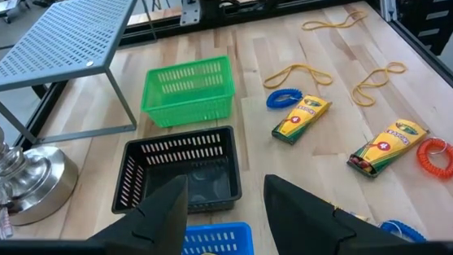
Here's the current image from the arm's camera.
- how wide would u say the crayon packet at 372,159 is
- It measures about 1.4 in.
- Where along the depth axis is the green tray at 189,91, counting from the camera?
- The green tray at 189,91 sits about 19.9 in away.
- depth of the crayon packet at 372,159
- Its depth is about 12.8 in.
